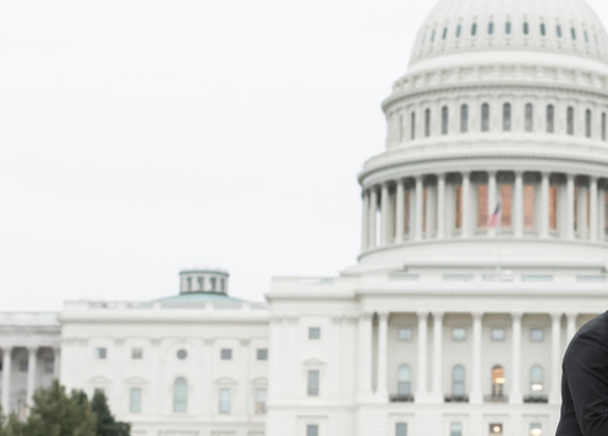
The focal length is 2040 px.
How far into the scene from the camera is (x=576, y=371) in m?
13.4

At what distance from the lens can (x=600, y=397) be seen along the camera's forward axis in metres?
13.2

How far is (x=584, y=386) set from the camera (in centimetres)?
1332

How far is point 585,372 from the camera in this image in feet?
43.9

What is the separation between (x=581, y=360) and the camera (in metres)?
13.4
